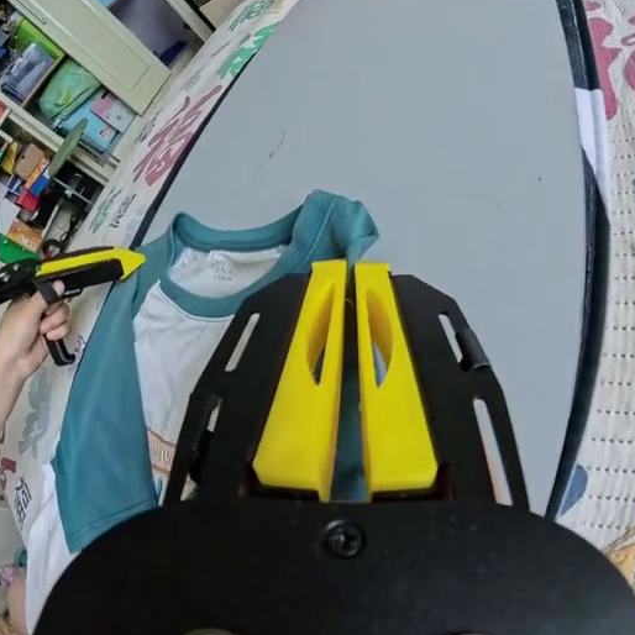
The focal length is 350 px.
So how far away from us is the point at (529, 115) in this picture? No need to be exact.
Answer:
23 cm
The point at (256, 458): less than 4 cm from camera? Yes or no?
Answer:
No
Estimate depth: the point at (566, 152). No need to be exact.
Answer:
20 cm
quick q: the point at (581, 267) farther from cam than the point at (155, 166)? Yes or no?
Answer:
No
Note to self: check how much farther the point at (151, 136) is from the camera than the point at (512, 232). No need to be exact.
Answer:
61 cm
